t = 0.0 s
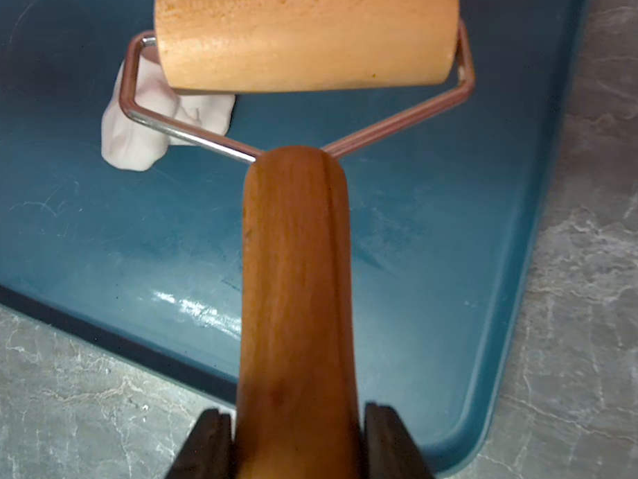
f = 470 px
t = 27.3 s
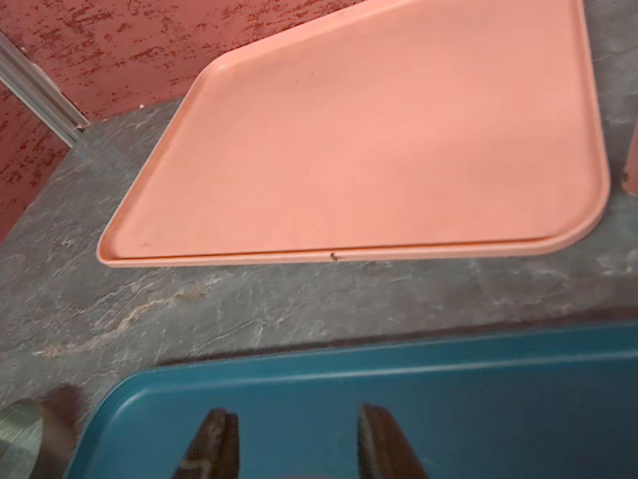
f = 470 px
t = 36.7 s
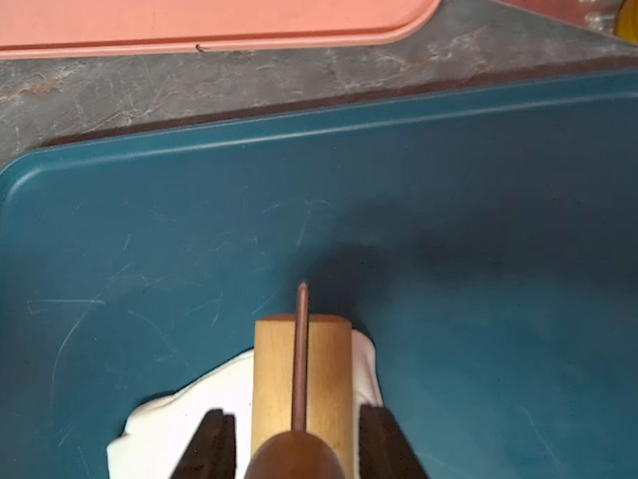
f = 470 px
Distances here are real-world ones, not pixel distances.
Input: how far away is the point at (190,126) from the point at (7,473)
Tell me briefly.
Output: Looks like 0.191 meters.
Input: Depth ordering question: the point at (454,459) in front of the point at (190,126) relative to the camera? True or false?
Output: true
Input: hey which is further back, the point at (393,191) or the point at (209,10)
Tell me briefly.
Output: The point at (209,10) is the more distant one.
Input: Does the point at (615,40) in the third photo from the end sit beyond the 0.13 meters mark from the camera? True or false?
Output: true
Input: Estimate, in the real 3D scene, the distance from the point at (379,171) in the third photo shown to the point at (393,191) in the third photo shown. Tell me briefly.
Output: Looks like 0.011 meters.
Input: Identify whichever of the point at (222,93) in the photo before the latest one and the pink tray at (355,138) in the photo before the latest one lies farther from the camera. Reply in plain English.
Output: The point at (222,93) in the photo before the latest one, I'd say.
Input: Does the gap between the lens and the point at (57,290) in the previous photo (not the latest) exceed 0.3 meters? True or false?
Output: true
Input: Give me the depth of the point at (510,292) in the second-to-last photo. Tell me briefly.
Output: Its depth is about 0.227 meters.
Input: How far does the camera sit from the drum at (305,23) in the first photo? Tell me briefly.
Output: I'd estimate 0.135 meters.
